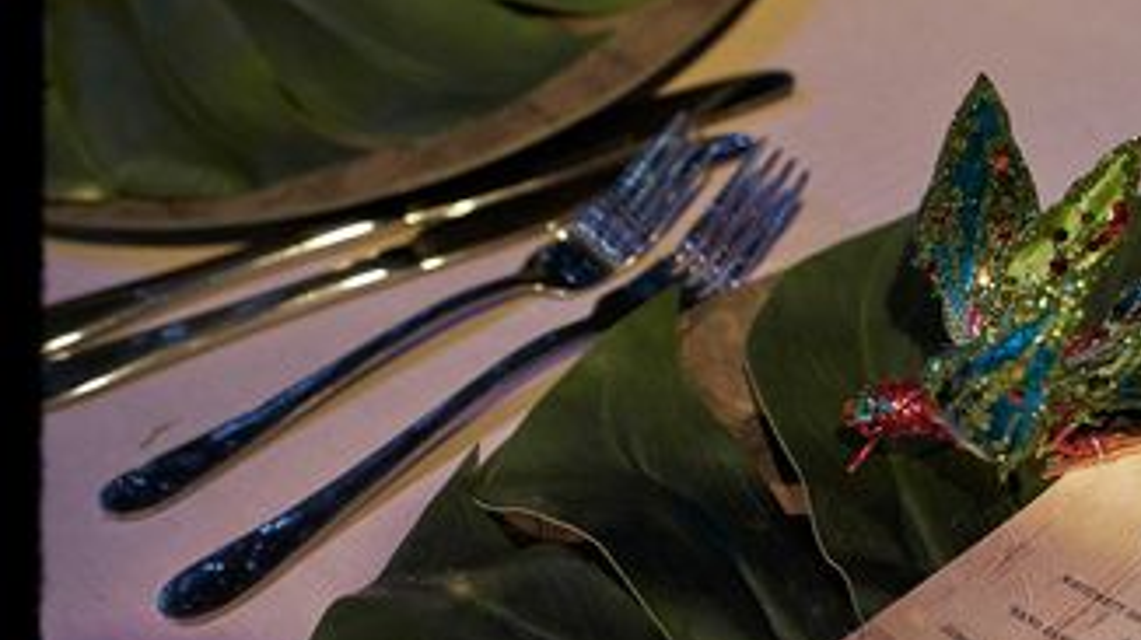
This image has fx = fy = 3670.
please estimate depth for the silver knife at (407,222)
94.7 centimetres
